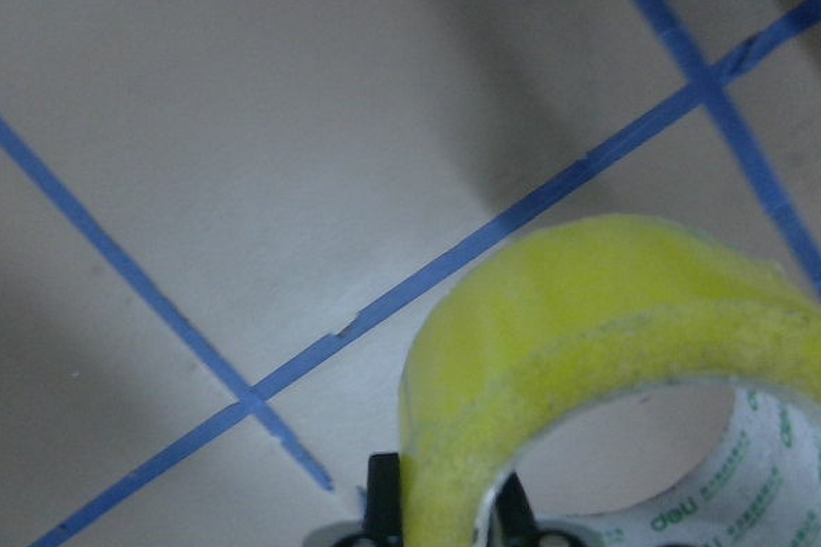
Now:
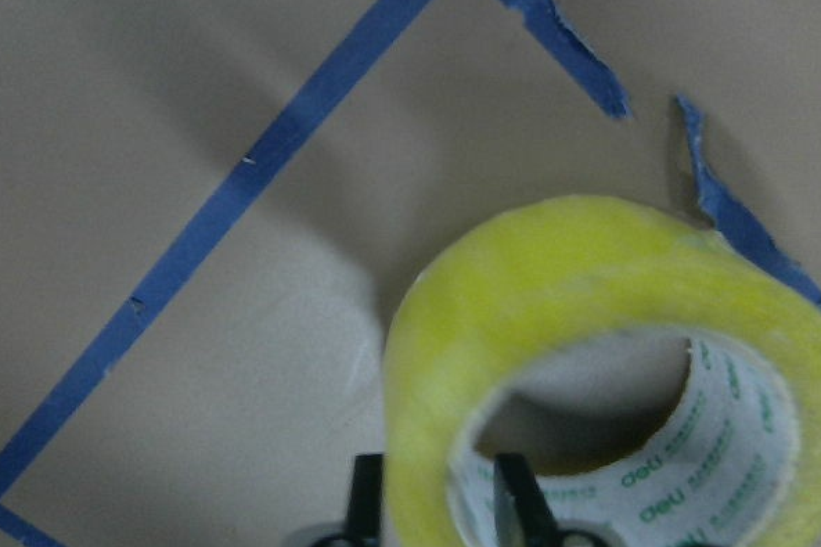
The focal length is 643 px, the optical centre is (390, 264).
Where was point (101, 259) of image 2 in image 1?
[47, 504]
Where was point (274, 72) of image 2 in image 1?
[150, 441]
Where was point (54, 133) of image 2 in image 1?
[32, 446]
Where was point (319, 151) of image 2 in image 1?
[168, 478]
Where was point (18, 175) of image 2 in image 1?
[10, 460]
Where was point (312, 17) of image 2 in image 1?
[171, 422]
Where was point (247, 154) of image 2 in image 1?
[131, 473]
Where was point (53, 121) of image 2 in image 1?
[33, 441]
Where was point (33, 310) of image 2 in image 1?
[6, 521]
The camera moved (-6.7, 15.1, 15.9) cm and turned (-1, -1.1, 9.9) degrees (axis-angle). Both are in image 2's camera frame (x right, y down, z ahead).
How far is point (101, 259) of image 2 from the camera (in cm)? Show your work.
In image 1: (47, 504)
Lens distortion: small
Corrected for the turn = (47, 504) rotated by (1, 1.1, -9.9) degrees = (109, 542)
Disparity in y = 542 - 259 = 283 px
Pixels from centre = 542 - 264 = 278 px
Depth = (focal length * move down - pixels from centre * move ahead) / disparity = (643 * 15.1 - 278 * 15.9) / 283 = (9709.3 - 4420.2) / 283 = 5289.1 / 283 = 18.7 cm
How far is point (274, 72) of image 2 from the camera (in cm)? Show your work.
In image 1: (150, 441)
Lens distortion: small
Corrected for the turn = (150, 441) rotated by (1, 1.1, -9.9) degrees = (198, 465)
Disparity in y = 465 - 72 = 393 px
Pixels from centre = 465 - 264 = 201 px
Depth = (focal length * move down - pixels from centre * move ahead) / disparity = (643 * 15.1 - 201 * 15.9) / 393 = (9709.3 - 3195.9) / 393 = 6513.4 / 393 = 16.6 cm
